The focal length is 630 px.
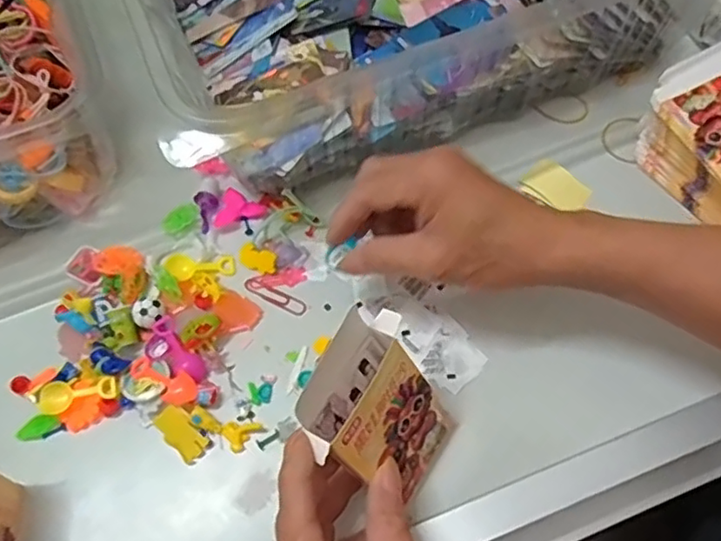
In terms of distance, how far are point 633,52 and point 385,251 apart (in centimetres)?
30.0

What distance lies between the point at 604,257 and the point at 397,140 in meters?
0.20

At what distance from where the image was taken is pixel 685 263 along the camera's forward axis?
32.8 cm

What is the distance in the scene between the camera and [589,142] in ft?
1.65

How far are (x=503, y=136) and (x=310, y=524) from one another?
1.113ft

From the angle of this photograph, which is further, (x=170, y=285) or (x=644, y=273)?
(x=170, y=285)

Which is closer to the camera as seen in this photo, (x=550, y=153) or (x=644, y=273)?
(x=644, y=273)

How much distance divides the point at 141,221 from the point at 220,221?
66 millimetres

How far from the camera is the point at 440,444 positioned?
38.2 cm

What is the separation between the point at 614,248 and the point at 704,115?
0.550 ft

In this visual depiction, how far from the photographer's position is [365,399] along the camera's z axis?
0.33 metres

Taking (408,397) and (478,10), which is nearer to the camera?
(408,397)

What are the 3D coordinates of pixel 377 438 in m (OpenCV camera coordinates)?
(0.009, 0.090, 0.335)

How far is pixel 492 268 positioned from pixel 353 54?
22.5 centimetres

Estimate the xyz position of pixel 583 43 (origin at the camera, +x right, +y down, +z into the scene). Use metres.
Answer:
(0.167, -0.170, 0.469)

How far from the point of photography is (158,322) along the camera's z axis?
426mm

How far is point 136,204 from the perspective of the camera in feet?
1.62

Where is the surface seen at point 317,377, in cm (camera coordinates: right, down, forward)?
(-2.3, 5.7, 33.0)

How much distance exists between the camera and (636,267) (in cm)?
33.6

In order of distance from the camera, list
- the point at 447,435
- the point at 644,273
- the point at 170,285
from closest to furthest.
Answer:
the point at 644,273
the point at 447,435
the point at 170,285

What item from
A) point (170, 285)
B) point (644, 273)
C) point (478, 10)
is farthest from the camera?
point (478, 10)

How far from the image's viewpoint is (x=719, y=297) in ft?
1.06

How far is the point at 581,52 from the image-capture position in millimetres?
479
